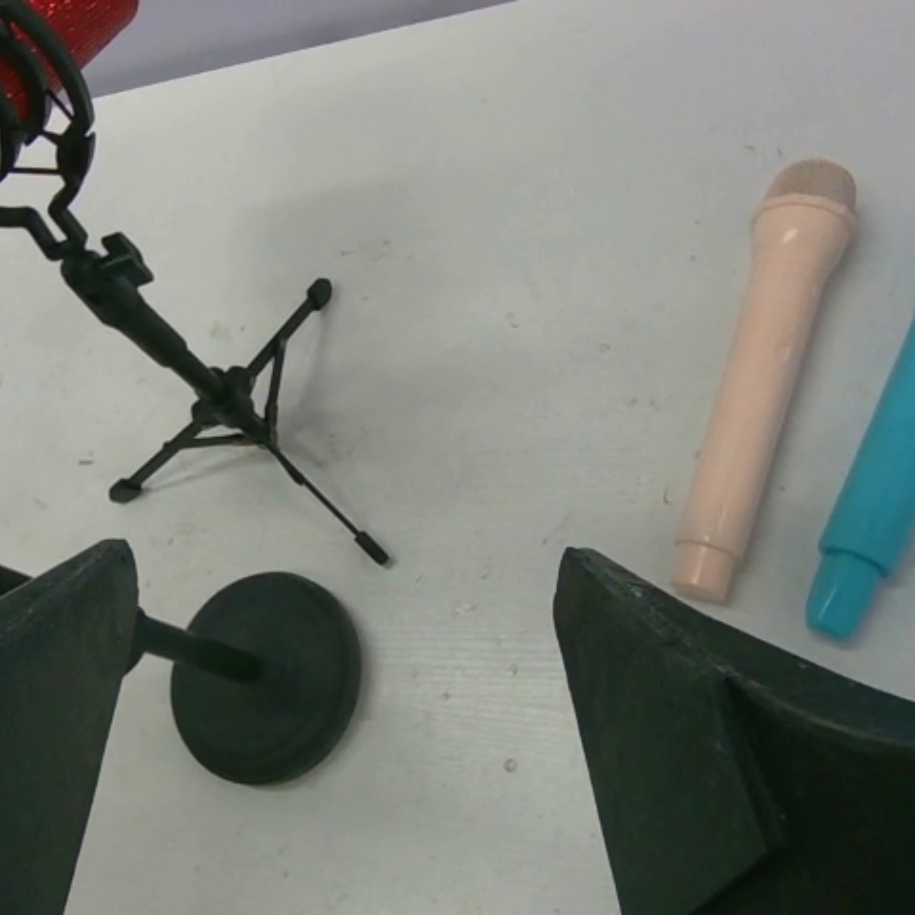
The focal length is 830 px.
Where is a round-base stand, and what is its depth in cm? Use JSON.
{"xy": [262, 729], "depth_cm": 44.4}
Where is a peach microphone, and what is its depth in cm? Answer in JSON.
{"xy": [807, 210], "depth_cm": 41.1}
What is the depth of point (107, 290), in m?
0.368
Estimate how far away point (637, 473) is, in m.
0.436
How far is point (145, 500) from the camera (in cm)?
54.6
